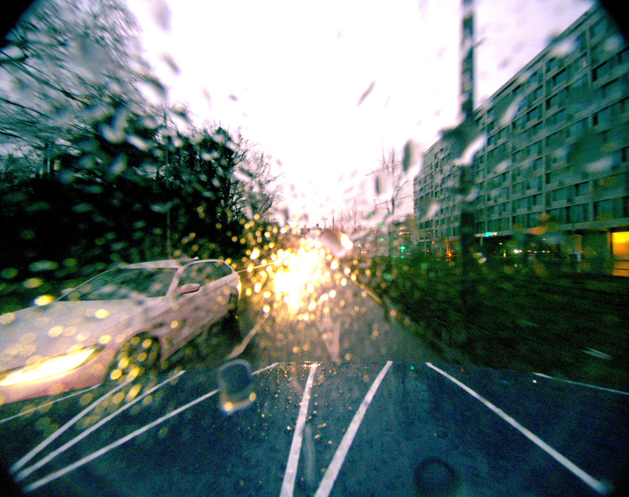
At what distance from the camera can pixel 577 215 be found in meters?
30.0

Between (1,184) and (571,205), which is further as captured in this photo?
(571,205)

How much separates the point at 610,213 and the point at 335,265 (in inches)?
1342

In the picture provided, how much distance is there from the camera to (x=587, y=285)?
910 centimetres

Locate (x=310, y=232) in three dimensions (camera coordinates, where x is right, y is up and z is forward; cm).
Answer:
(-125, 456, 5454)

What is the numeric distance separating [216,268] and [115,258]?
307 inches

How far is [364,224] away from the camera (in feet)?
62.6

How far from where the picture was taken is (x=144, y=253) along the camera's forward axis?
47.0 feet

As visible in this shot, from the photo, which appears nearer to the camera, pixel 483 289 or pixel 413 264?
pixel 483 289

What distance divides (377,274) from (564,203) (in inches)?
1480

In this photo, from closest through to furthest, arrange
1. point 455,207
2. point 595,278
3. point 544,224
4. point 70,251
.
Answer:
point 70,251, point 595,278, point 544,224, point 455,207

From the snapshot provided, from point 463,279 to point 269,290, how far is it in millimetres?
9148

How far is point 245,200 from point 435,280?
85.9 feet

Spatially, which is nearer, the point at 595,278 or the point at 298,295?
the point at 298,295

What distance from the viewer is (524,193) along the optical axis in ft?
123

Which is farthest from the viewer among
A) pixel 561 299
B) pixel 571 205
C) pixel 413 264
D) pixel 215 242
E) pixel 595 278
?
pixel 571 205

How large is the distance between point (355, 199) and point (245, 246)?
15.6m

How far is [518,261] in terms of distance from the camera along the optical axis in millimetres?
30908

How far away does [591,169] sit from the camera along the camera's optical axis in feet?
92.7

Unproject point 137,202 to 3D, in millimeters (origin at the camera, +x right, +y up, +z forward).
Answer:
(-8820, 2393, 10916)

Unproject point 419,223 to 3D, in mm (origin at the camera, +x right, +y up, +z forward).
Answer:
(14142, 3749, 30194)

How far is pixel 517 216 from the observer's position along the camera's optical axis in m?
39.6

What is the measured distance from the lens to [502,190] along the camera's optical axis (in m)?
42.7
